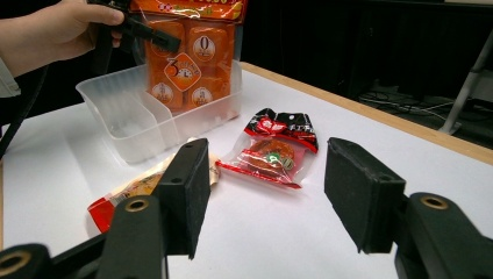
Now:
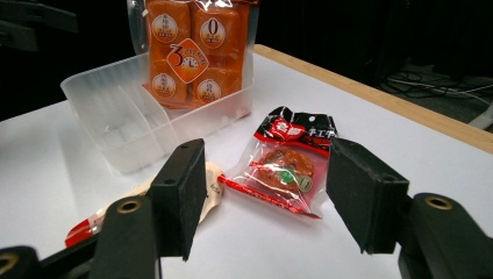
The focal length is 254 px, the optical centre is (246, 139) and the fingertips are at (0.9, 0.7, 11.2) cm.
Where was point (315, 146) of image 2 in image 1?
[295, 137]
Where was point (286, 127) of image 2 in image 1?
[270, 124]
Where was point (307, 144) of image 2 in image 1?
[288, 136]
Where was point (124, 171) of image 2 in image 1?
[132, 161]
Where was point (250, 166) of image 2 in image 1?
[242, 153]
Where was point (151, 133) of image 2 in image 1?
[157, 127]
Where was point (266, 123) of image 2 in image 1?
[254, 121]
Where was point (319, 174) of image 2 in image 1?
[299, 158]
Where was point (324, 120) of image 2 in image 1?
[302, 117]
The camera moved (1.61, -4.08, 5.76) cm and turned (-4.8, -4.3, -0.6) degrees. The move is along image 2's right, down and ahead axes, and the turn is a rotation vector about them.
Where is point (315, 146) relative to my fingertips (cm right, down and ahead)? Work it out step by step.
Same point in image 1: (295, 137)
Lens distortion: small
Corrected for the turn = (295, 137) rotated by (4.8, 4.3, 0.6) degrees = (315, 116)
Shift in y = 116 - 146 = -30 px
Pixels from centre = 116 - 139 = -23 px
Depth = (focal length · move down - pixels from centre · move ahead) / shift = (254 · (-4.08) - (-23) · 5.76) / (-30) = (-1036.32 - (-132.48)) / (-30) = -903.84 / (-30) = 30.1 cm
Right of the camera = (x - centre x) · depth / focal length = (315 - 246) · 30.1 / 254 = 8.2 cm
Down from the camera = (y - centre y) · depth / focal length = (146 - 139) · 30.1 / 254 = 0.8 cm
From the fingertips = (right, down, depth) - fingertips = (8.2, 0.8, 30.1) - (0.9, 0.7, 11.2) = (7.3, 0.1, 18.9) cm
Between the fingers? no
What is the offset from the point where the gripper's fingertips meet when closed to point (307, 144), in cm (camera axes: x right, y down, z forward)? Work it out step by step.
Same point in image 1: (288, 136)
Lens distortion: small
Corrected for the turn = (288, 136) rotated by (4.8, 4.3, 0.6) degrees = (308, 115)
Shift in y = 115 - 144 = -29 px
Pixels from centre = 115 - 139 = -24 px
Depth = (focal length · move down - pixels from centre · move ahead) / shift = (254 · (-4.08) - (-24) · 5.76) / (-29) = (-1036.32 - (-138.24)) / (-29) = -898.08 / (-29) = 31.0 cm
Right of the camera = (x - centre x) · depth / focal length = (307 - 246) · 31.0 / 254 = 7.4 cm
Down from the camera = (y - centre y) · depth / focal length = (144 - 139) · 31.0 / 254 = 0.6 cm
From the fingertips = (right, down, depth) - fingertips = (7.4, 0.6, 31.0) - (0.9, 0.7, 11.2) = (6.5, -0.1, 19.8) cm
Between the fingers? no
